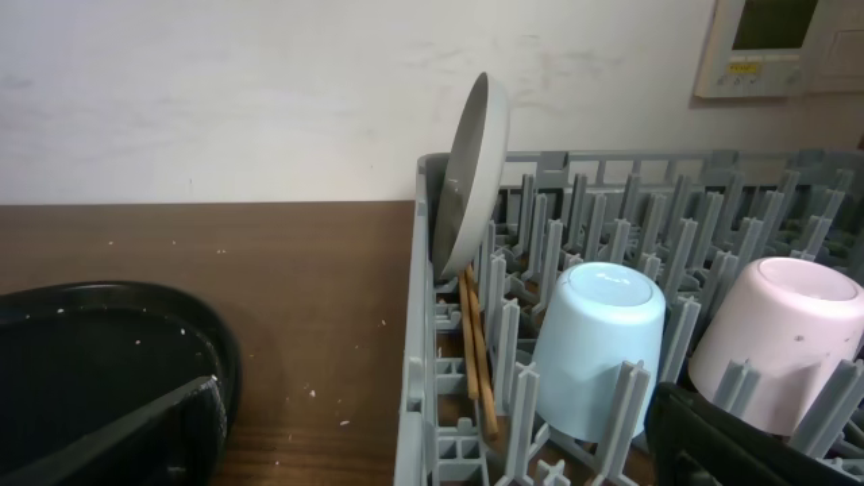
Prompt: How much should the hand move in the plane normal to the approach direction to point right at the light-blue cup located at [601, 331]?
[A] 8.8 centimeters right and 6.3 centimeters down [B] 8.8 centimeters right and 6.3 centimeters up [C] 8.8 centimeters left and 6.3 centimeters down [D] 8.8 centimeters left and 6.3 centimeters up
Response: A

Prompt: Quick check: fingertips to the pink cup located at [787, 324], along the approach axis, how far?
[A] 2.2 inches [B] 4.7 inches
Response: B

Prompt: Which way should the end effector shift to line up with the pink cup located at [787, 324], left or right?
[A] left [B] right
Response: B

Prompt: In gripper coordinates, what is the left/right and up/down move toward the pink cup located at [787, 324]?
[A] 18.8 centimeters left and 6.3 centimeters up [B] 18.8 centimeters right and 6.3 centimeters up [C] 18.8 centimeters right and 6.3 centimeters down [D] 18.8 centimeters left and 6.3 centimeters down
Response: C

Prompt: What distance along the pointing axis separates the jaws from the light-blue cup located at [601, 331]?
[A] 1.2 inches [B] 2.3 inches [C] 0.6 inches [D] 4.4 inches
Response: D

